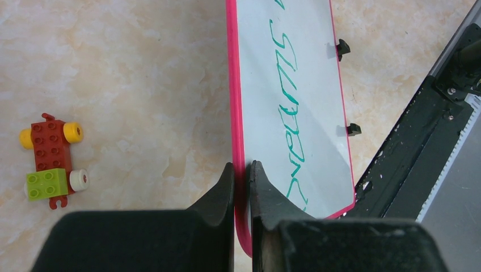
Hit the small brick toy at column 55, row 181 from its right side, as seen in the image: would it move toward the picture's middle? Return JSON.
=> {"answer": "no"}
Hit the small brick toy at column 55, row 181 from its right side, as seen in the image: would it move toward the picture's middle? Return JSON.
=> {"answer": "no"}
